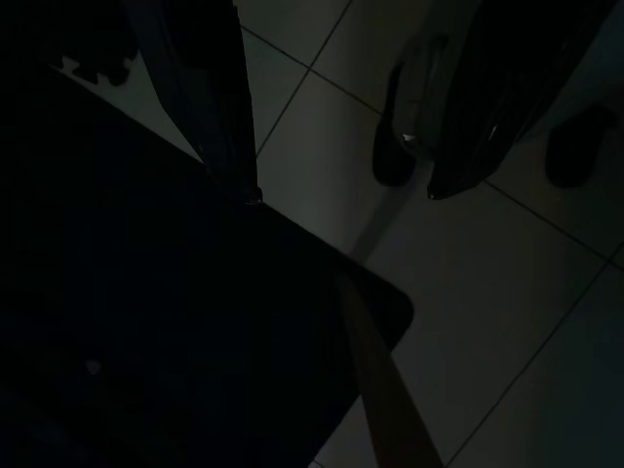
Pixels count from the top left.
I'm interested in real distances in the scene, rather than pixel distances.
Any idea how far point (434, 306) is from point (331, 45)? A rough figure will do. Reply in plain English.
That's roughly 471 millimetres.
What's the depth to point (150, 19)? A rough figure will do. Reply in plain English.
About 64 millimetres.
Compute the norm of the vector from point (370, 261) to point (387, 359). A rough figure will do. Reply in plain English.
Somewhere around 261 millimetres.
